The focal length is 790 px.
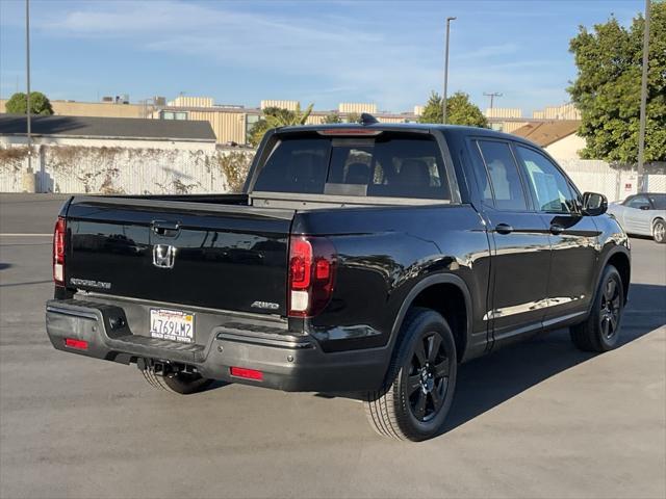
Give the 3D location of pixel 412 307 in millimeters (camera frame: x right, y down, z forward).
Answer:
(507, 368, 5047)

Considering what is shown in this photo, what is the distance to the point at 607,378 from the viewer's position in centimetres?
685

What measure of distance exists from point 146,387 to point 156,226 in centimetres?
207

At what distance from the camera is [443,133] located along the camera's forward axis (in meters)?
5.68

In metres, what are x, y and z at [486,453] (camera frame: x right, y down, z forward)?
(0.96, 1.28, 4.95)

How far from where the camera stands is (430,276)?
16.2 ft

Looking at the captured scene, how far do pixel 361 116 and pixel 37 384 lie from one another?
3.29 m

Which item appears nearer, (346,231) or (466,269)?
(346,231)

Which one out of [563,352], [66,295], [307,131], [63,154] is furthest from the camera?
[63,154]

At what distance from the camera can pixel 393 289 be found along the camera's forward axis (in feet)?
15.2

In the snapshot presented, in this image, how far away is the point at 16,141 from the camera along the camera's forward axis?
48281 millimetres

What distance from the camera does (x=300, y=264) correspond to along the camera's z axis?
417 centimetres

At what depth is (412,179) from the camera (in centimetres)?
574

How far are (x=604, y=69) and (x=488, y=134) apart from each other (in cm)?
3170

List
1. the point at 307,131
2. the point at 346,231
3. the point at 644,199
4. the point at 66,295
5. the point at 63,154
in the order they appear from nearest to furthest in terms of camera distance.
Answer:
the point at 346,231, the point at 66,295, the point at 307,131, the point at 644,199, the point at 63,154

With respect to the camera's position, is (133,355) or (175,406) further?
(175,406)

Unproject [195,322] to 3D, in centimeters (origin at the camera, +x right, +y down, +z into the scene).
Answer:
(-79, 42, 454)

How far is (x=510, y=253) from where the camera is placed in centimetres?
584

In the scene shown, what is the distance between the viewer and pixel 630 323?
9.27m

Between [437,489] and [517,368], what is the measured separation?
2.95 m

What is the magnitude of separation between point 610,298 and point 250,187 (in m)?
3.75

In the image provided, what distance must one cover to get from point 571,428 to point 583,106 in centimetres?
3363

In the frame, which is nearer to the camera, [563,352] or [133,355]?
[133,355]
